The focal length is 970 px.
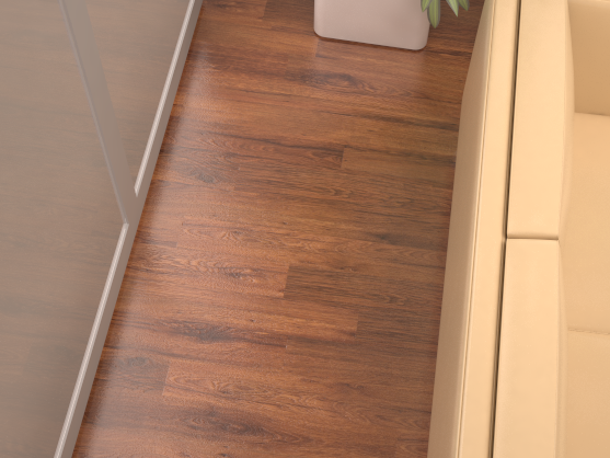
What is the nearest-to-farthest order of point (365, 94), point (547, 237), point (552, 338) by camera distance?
point (552, 338) < point (547, 237) < point (365, 94)

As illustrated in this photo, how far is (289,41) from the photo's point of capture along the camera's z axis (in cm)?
361

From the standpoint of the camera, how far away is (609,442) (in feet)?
7.80

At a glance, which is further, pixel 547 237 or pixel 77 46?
pixel 77 46

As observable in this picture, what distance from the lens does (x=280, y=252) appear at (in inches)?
124

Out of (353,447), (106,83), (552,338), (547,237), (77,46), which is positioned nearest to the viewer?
(552,338)

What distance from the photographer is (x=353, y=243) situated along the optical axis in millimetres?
3160

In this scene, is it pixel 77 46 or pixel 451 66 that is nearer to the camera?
pixel 77 46

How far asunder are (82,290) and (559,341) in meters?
1.31

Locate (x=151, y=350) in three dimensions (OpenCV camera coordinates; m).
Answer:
(-0.46, 0.37, 2.96)

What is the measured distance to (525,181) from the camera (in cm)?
230

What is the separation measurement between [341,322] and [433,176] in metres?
0.64

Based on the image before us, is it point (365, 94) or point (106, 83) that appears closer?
point (106, 83)

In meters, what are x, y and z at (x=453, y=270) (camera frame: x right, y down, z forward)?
(0.40, 0.11, 2.56)

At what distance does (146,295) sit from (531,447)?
1490 mm

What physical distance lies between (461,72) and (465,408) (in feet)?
5.94

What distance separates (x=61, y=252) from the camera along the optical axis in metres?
2.47

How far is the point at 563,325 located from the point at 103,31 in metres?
1.39

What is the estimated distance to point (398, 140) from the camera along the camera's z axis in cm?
338

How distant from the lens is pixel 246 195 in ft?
10.7

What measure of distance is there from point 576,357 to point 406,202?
3.04ft

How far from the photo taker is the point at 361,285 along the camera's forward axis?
3.08m

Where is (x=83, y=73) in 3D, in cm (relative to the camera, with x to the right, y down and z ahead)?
(-54, -38, 245)
